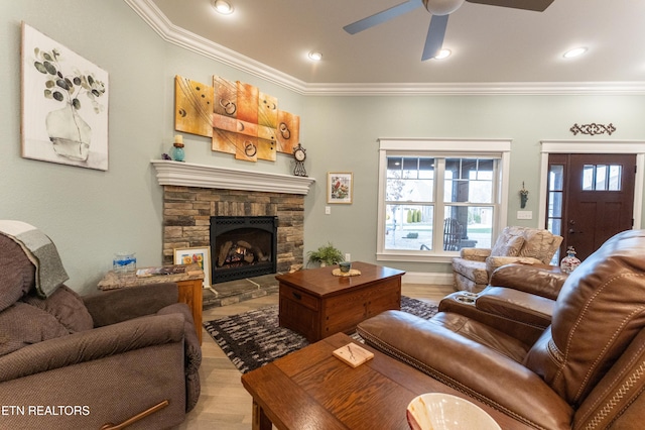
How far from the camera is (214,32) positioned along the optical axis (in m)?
2.68

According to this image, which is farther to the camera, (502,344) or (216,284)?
(216,284)

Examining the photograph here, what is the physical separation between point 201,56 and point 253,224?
2050 millimetres

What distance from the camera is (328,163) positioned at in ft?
12.6

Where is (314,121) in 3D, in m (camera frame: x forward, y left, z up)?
(3.82, 0.11, 1.42)

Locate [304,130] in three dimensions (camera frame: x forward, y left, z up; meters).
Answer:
(3.84, 0.27, 1.28)

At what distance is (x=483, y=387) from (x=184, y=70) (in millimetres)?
3514

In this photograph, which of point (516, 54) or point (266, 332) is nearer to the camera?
point (266, 332)

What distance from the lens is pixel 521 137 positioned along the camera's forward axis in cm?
357

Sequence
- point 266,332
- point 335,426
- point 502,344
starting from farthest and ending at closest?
point 266,332
point 502,344
point 335,426

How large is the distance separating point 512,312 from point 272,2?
2970 millimetres

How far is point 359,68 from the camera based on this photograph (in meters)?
3.28

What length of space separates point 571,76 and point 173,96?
16.1 feet

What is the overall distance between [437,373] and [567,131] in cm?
438

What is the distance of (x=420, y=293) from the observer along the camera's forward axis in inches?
132

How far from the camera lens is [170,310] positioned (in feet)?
4.94

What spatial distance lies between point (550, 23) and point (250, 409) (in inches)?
158

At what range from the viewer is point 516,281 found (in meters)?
1.68

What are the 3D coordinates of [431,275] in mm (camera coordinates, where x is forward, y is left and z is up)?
(3754, -1632, -895)

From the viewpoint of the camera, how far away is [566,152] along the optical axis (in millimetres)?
3516

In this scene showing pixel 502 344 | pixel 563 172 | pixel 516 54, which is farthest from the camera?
pixel 563 172

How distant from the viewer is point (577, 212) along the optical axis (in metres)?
3.54

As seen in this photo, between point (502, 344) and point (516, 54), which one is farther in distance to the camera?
point (516, 54)
